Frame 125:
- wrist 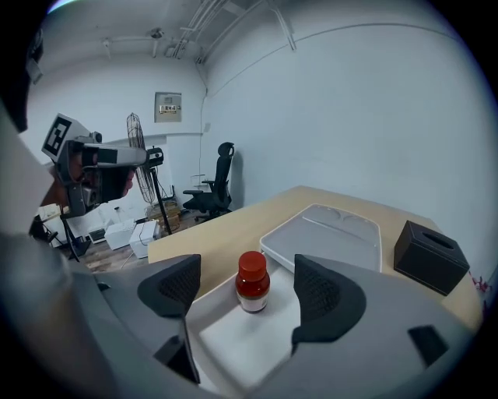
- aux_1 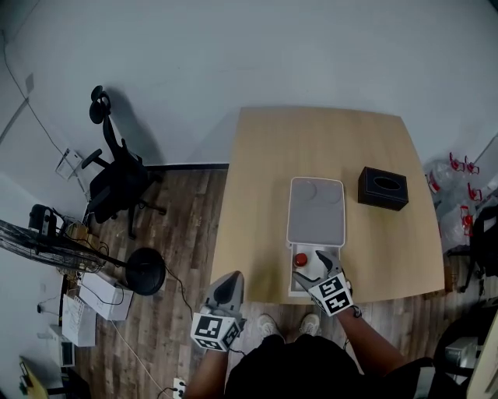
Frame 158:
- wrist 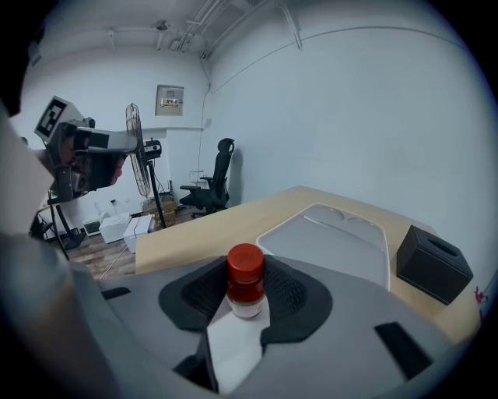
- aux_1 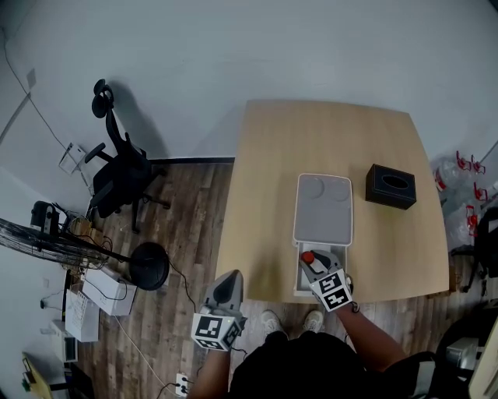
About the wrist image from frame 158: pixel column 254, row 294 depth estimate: 90 millimeters
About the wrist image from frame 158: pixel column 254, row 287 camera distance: 88 millimeters
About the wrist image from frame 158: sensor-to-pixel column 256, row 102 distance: 1074 millimeters
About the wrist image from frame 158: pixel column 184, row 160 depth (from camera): 1913 millimeters
